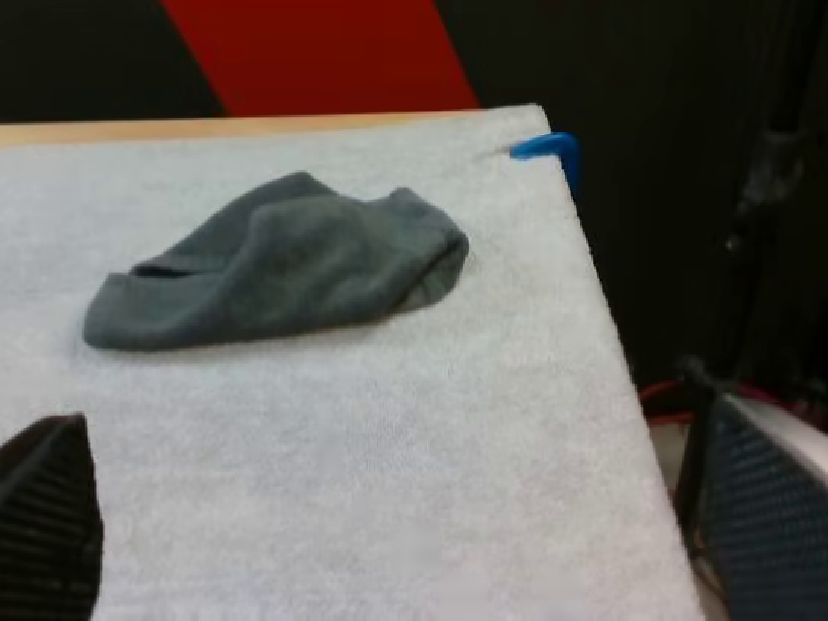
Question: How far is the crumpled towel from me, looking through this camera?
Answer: 57.6 cm

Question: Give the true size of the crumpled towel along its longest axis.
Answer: 23.2 cm

